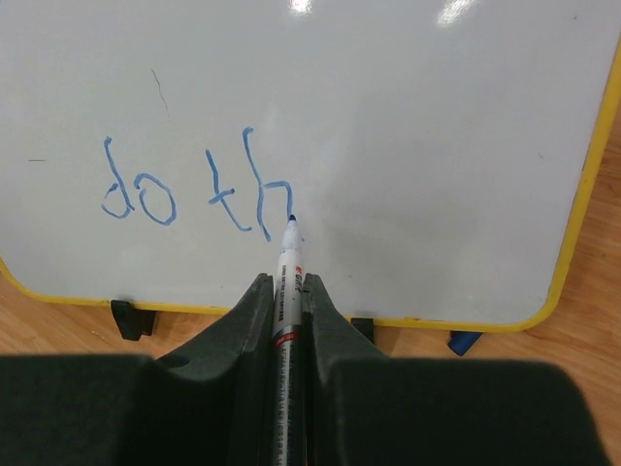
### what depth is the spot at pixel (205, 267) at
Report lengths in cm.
Around 24.7 centimeters

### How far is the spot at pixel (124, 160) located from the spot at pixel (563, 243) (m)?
Around 0.220 meters

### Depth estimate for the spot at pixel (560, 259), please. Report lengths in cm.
Around 19.9 centimeters

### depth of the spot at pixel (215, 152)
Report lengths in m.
Around 0.203 meters

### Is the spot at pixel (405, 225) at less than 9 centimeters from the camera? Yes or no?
No

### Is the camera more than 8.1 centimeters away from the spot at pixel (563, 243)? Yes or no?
Yes

